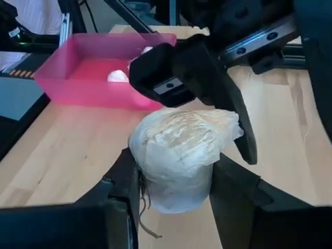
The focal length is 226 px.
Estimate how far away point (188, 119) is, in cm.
9.2
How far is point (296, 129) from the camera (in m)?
0.36
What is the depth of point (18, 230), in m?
0.04
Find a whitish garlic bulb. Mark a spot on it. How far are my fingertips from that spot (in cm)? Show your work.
Where the fingertips would meet: at (174, 162), depth: about 10.9 cm
Whitish garlic bulb: at (182, 155), depth: about 8.4 cm
Forward = object depth - fingertip depth = 8.4 - 10.9 = -2.5 cm
Right of the fingertips: about 0.1 cm
Down from the fingertips: about -0.6 cm
Distance = sqrt(forward^2 + right^2 + down^2) = sqrt((-2.5)^2 + 0.1^2 + (-0.6)^2) = 2.6 cm
